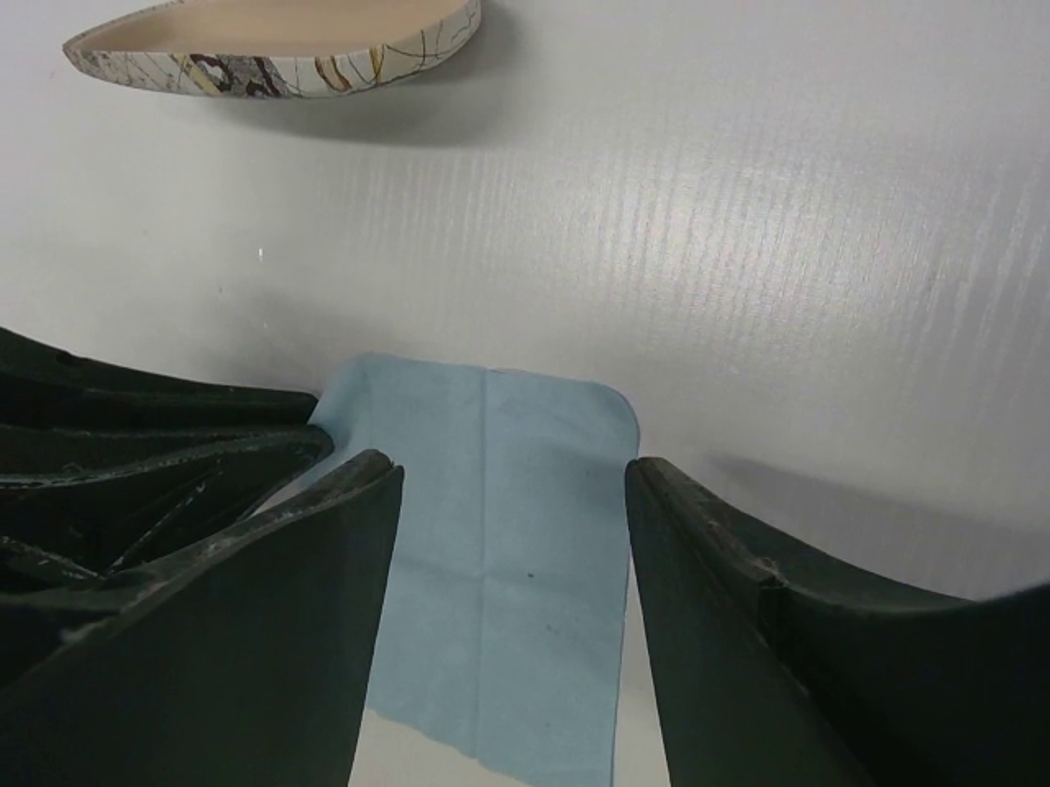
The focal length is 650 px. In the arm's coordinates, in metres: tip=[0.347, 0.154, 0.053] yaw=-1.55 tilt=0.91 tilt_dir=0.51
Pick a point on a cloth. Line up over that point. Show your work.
Cloth: at (511, 543)
Going straight down, the gripper lands at: (593, 439)
Error right in the image: about -0.029 m
Error up in the image: about -0.037 m
Image right, in the arm's axes = (cos(yaw), sin(yaw)) = (cos(-1.55), sin(-1.55)) = (0.021, -1.000)
Image up, in the arm's axes = (-sin(yaw), cos(yaw)) = (1.000, 0.021)
Move = error right * image right + error up * image up = -0.029 * (0.021, -1.000) + (-0.037) * (1.000, 0.021) = (-0.038, 0.028) m
Target = tip + move = (0.347, 0.154) + (-0.038, 0.028) = (0.309, 0.182) m
Distance to move = sqrt((-0.038)^2 + 0.028^2) = 0.047 m
Lined up before the move (within 0.02 m)? 0.047 >= 0.02, so no
